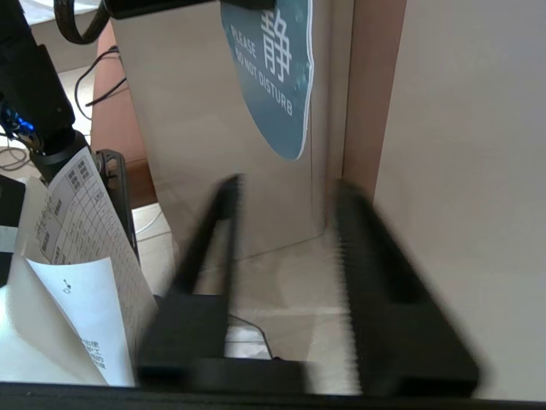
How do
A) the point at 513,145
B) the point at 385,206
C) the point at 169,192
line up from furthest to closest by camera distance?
the point at 169,192, the point at 385,206, the point at 513,145

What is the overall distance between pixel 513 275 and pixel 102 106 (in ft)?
3.017

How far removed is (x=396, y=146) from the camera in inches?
20.38

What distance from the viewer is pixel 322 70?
78.4 cm

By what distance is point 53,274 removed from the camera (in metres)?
0.213

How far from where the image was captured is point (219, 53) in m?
0.680

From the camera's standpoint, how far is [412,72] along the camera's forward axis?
0.434 metres

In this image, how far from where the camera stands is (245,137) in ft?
2.729

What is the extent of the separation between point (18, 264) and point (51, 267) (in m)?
0.021

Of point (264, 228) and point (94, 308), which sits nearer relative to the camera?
point (94, 308)

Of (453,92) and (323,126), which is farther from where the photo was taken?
(323,126)

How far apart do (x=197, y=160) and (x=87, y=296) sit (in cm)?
62.9

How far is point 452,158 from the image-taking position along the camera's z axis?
1.376 ft

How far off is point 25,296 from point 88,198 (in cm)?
14.2

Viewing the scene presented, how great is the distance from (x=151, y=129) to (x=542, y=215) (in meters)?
0.647

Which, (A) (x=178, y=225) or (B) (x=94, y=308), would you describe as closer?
(B) (x=94, y=308)

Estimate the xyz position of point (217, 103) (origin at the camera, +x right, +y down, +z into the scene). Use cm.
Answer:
(-11.6, -20.9, 75.0)

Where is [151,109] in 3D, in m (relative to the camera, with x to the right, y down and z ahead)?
(-0.239, -0.186, 0.703)

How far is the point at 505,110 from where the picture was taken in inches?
13.18

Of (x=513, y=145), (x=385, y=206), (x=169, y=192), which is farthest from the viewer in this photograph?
(x=169, y=192)

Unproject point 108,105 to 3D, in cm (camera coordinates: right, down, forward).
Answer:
(-41.9, -25.2, 90.7)

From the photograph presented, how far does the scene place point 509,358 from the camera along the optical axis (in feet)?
1.474

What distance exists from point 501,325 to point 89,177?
1.581ft
